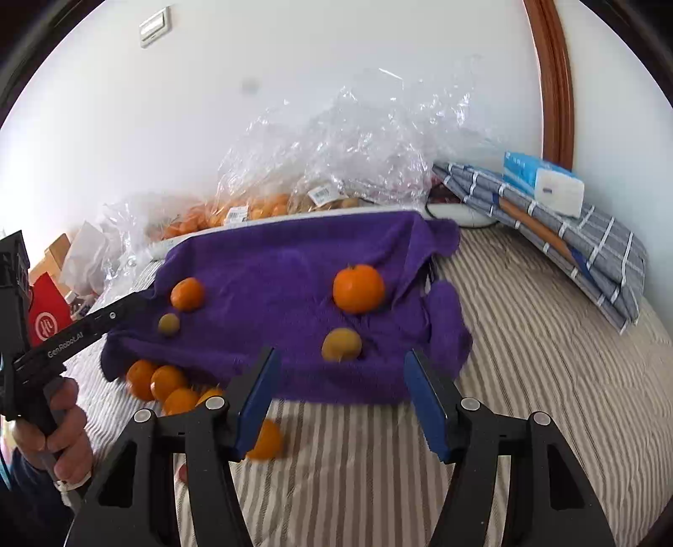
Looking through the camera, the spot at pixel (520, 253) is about 25.8 cm away.
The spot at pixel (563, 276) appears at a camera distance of 21.6 cm.
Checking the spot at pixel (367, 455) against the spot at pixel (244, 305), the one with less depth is the spot at pixel (367, 455).
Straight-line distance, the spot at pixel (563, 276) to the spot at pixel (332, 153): 36.3 cm.
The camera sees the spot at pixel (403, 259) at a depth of 25.6 cm.
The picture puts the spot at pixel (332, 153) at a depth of 36.5 cm.
